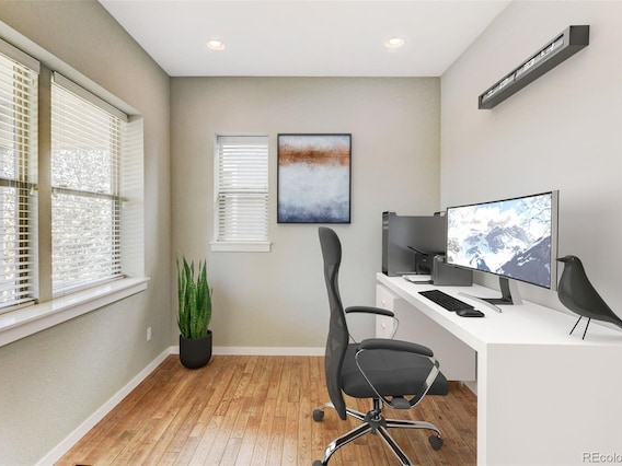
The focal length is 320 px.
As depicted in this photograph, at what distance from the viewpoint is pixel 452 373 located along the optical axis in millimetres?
2264

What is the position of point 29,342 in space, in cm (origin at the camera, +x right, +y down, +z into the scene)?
(-133, 52, 146)

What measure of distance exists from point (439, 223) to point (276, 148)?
1.60 metres

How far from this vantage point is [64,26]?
1.66 m

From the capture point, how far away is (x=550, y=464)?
1.15 metres

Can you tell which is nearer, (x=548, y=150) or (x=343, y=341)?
(x=343, y=341)

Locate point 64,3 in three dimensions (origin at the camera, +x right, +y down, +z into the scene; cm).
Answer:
(-132, -123, 165)

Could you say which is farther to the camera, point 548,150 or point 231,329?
point 231,329

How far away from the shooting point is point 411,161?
3.02 metres

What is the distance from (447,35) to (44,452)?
353 centimetres

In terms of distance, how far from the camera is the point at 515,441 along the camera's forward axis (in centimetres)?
116

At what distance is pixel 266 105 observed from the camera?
296cm

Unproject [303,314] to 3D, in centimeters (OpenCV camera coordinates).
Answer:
(-7, 78, 301)

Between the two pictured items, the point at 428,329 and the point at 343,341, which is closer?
the point at 343,341

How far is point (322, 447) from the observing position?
1.75m

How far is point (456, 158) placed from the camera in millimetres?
2722

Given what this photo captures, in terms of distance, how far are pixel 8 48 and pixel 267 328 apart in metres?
2.57

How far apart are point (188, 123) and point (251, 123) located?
0.59 meters

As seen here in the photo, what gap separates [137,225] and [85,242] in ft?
1.58

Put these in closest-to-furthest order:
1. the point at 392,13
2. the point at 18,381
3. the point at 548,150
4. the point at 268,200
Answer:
1. the point at 18,381
2. the point at 548,150
3. the point at 392,13
4. the point at 268,200

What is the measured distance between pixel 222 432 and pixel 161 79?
2.84m

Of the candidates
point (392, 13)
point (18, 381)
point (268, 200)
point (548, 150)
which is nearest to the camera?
point (18, 381)

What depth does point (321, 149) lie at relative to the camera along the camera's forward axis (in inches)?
117
